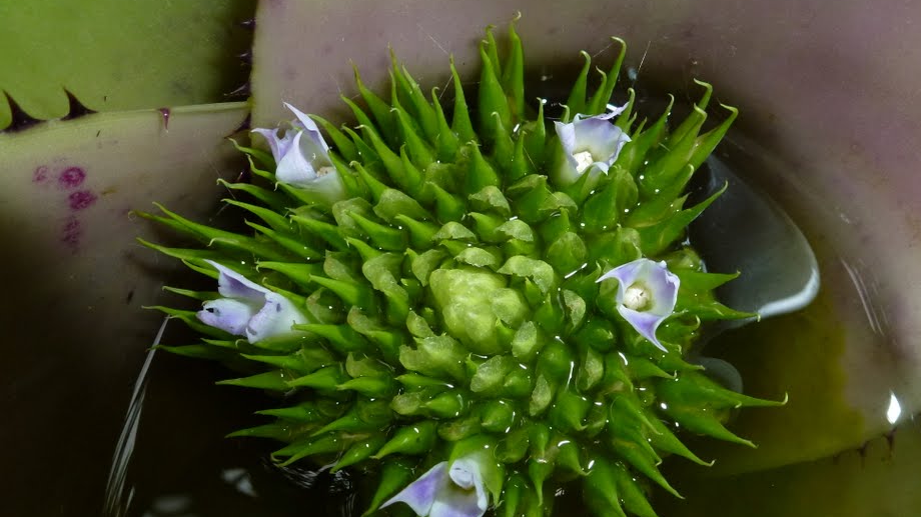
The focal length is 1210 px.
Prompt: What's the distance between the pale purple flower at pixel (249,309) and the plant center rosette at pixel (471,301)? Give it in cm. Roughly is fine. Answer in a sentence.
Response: A string stretched from the pale purple flower at pixel (249,309) to the plant center rosette at pixel (471,301) would measure 3 cm.

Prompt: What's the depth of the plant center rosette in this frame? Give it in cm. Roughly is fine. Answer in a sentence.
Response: The plant center rosette appears at a camera distance of 13 cm.

